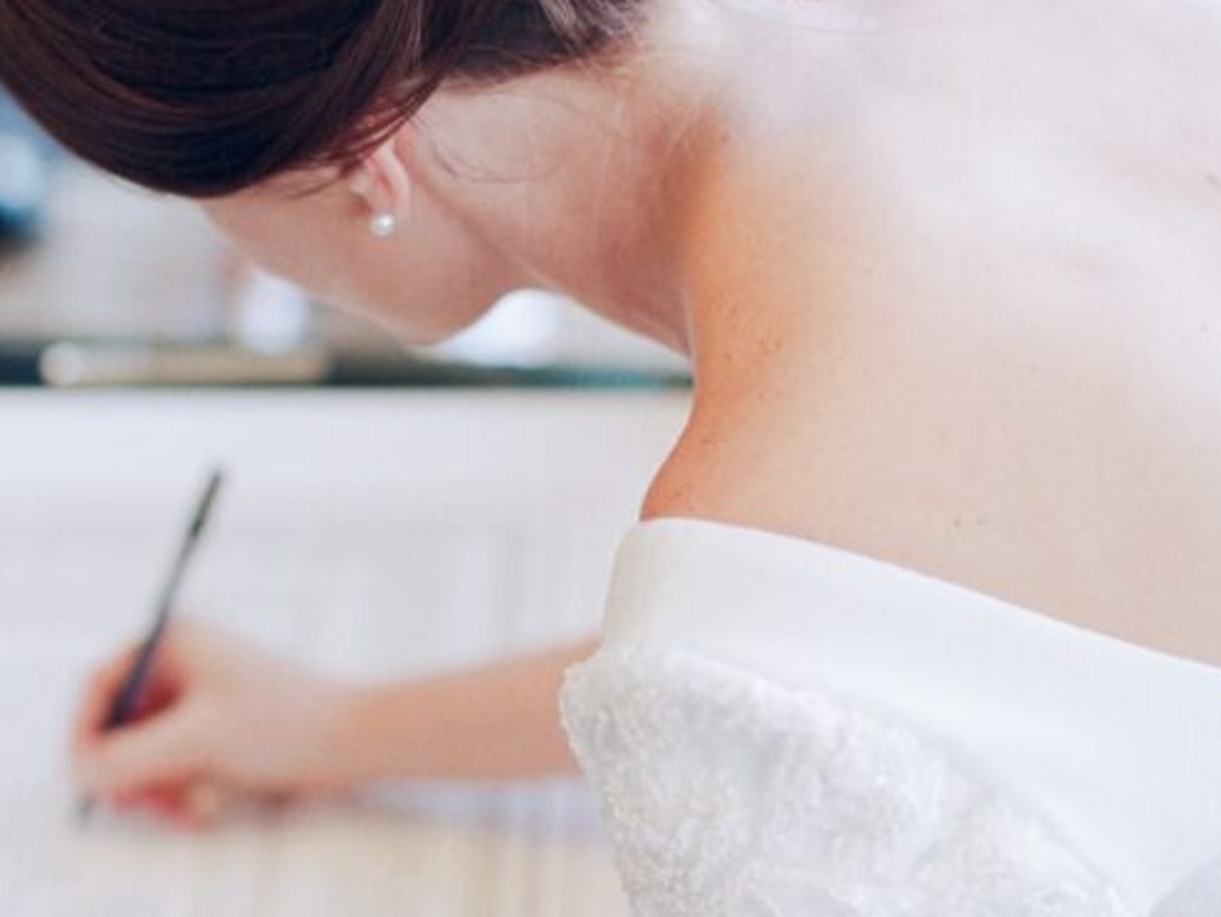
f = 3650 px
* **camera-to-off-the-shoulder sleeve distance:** 932 mm
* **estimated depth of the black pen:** 1266 mm
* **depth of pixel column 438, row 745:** 1217 mm
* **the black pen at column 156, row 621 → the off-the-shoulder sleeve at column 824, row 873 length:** 391 mm
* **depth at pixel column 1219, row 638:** 970 mm
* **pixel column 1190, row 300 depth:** 999 mm
